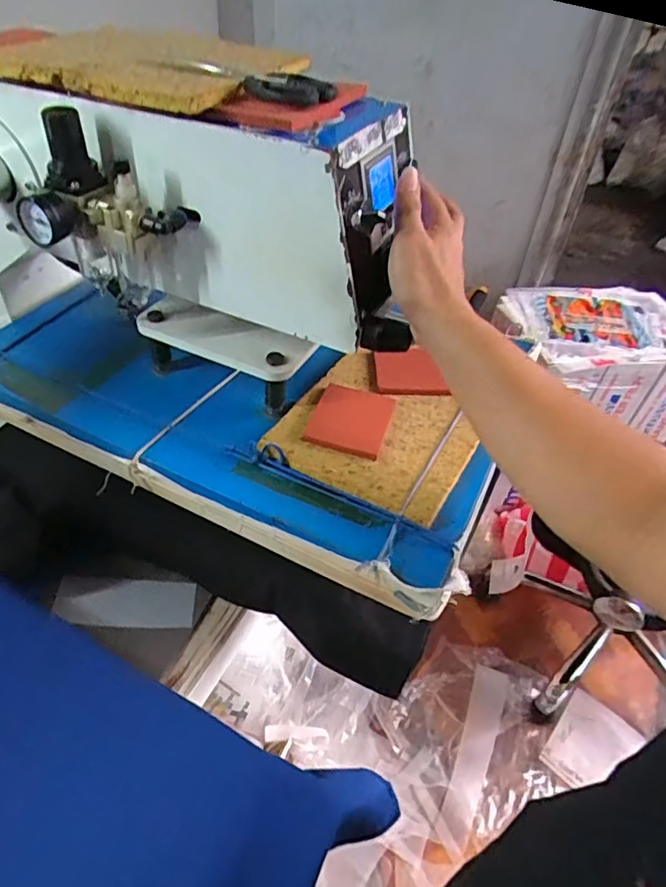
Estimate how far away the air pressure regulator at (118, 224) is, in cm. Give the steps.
Edge pixels: (43, 108), (199, 224)
Actual span ≈ 16.7 cm
Span in pixels = √((199 - 43)² + (224 - 108)²) = 194 px
Focal length ≈ 550 px
Depth = focal length × actual span / span in pixels = 550 × 16.7 / 194 = 47.3 cm
